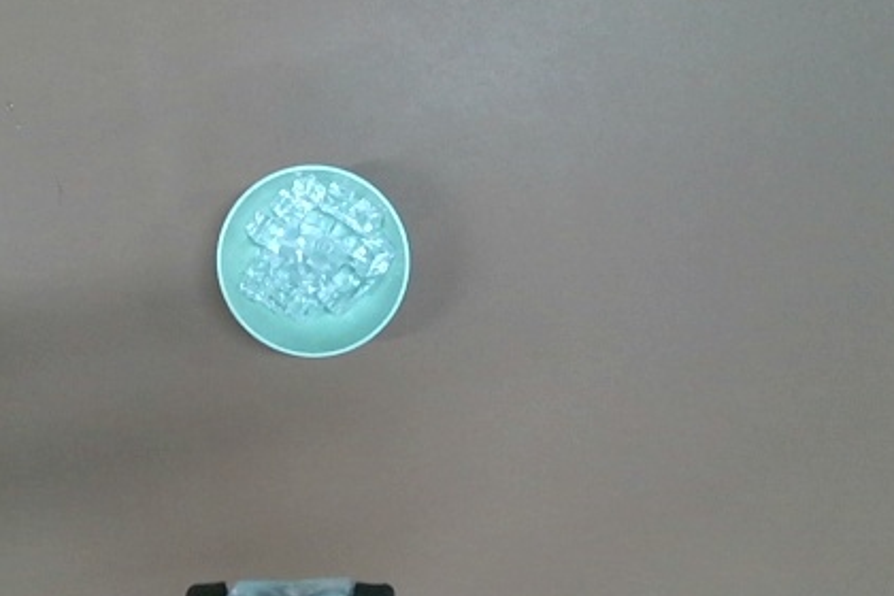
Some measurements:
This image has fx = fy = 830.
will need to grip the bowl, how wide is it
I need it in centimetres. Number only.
13.6

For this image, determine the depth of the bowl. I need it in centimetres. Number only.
59.2

